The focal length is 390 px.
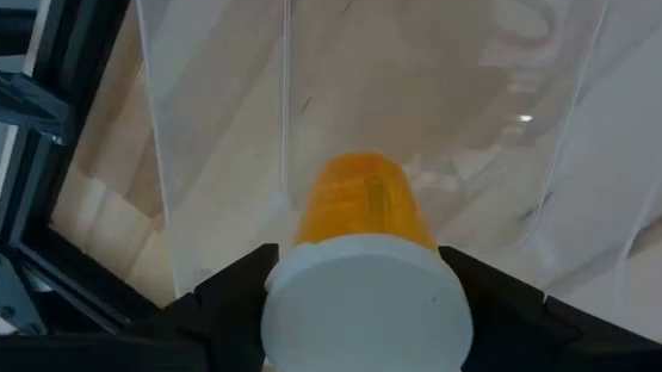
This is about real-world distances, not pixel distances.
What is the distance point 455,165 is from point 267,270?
111mm

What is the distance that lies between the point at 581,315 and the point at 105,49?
207 millimetres

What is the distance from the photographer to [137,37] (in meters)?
0.180

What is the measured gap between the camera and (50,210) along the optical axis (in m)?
0.229

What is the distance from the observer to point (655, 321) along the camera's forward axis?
0.578 ft

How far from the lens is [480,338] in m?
0.080

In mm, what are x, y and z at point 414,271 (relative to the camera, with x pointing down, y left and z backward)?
(15, -15, -69)

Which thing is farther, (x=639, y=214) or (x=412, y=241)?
(x=639, y=214)

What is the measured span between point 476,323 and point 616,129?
119mm

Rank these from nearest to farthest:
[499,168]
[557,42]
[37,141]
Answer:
[557,42]
[499,168]
[37,141]

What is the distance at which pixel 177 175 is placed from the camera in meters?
0.204

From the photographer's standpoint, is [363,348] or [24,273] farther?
[24,273]

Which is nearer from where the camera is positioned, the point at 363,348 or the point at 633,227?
the point at 363,348

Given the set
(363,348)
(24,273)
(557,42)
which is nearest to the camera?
(363,348)

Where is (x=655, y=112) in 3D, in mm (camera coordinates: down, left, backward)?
(-28, -123, -147)

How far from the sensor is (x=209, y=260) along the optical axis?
8.71 inches

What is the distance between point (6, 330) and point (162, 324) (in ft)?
0.973

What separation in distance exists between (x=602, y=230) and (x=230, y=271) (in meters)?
0.162

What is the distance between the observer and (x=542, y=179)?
165 millimetres

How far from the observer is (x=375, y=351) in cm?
7.3

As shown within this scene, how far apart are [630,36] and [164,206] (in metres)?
0.224

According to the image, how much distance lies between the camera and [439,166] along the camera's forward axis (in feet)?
0.566

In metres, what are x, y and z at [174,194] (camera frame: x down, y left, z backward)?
(0.005, 0.085, -0.209)
